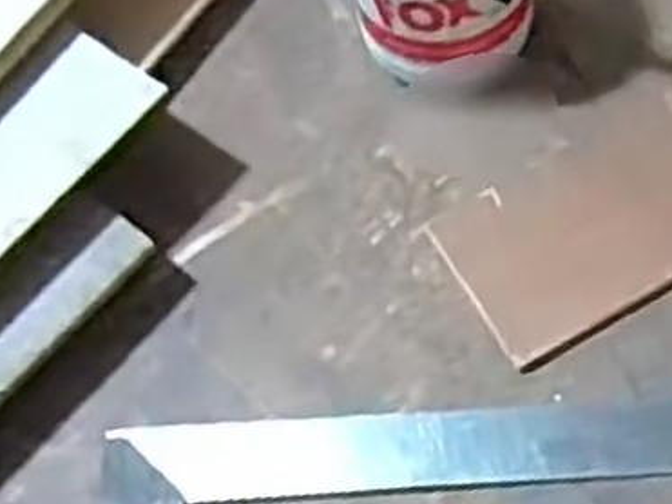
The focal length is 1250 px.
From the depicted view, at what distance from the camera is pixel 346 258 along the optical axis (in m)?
0.652

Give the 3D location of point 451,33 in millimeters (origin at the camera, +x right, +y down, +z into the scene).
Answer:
(59, -111, 626)

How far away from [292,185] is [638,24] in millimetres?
213

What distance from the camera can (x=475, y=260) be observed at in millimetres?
635

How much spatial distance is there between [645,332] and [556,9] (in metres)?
0.198

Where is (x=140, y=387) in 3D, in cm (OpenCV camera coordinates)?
(-9.6, 6.7, 64.1)

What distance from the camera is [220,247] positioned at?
667 mm

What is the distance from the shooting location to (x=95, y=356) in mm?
647

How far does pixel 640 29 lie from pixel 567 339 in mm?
191

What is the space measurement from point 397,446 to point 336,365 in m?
0.054

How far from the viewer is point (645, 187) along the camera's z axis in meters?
0.638

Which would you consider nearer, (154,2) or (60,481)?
(60,481)

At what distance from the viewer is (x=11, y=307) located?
626 mm

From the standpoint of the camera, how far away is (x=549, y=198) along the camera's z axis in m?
0.643

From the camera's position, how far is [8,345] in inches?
24.63

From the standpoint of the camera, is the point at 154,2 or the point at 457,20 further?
the point at 154,2

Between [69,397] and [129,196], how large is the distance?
10.7 cm

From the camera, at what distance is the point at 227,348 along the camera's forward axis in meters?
0.644

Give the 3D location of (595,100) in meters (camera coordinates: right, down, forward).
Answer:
(0.141, -0.082, 0.668)

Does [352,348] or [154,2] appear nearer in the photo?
[352,348]
